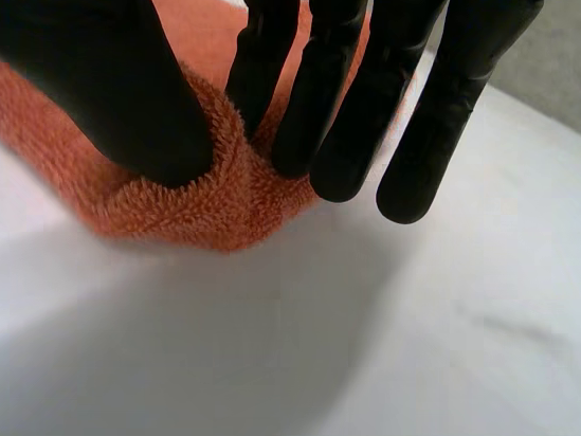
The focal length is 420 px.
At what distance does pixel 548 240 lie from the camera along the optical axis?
0.23m

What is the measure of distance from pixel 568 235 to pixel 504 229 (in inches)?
2.26

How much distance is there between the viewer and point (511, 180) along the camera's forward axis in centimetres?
28.2

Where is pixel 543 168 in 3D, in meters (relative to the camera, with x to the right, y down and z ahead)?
(0.200, -0.039, 0.333)

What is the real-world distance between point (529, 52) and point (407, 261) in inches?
20.70

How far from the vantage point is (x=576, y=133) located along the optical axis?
537 mm

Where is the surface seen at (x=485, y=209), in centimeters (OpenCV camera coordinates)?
(10.5, -0.5, 22.8)

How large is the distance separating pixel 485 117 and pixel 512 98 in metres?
0.20

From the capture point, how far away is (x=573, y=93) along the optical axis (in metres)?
0.54

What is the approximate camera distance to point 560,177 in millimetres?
333

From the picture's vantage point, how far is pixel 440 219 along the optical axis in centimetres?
19.9

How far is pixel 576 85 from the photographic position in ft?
1.75

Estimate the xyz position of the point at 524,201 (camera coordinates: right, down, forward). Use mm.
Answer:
(144, -10, 261)

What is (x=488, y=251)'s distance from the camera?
0.635ft

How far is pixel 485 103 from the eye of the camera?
462mm

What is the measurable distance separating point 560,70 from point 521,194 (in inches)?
14.90
